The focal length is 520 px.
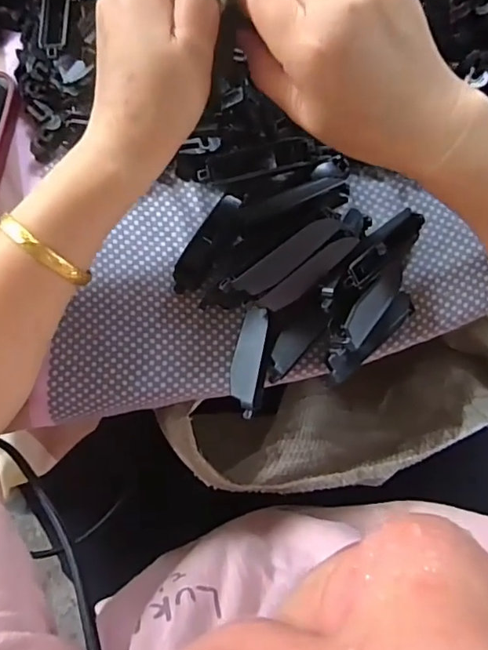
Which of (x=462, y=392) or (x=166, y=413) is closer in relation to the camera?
(x=166, y=413)

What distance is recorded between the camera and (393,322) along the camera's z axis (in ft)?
1.028

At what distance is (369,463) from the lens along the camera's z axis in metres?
0.465

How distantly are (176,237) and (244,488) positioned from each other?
0.687 ft

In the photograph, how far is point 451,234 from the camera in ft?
1.106

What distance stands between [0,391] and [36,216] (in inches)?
3.99

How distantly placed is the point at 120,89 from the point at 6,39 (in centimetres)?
17.7

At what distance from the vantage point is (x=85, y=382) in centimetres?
32.4

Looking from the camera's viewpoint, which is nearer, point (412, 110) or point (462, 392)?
point (412, 110)

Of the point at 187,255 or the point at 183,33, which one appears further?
the point at 187,255

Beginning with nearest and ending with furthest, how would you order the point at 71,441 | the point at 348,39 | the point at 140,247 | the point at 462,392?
the point at 348,39
the point at 140,247
the point at 71,441
the point at 462,392

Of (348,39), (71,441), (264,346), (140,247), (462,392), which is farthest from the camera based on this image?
(462,392)

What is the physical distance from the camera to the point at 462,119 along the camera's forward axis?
0.242m

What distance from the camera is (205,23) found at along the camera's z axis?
23.3cm

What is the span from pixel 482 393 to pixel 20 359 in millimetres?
474

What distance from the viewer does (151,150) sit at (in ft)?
0.826

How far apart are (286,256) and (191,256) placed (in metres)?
0.068

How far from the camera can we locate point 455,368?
0.622 m

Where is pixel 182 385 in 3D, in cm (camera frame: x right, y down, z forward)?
(-3.9, 3.8, 32.5)

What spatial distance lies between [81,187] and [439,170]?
0.173 m

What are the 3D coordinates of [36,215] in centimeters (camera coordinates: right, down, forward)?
(-10.2, -5.4, 25.4)

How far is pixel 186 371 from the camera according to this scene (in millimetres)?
325

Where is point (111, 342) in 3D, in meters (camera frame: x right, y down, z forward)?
(-0.083, 0.011, 0.325)
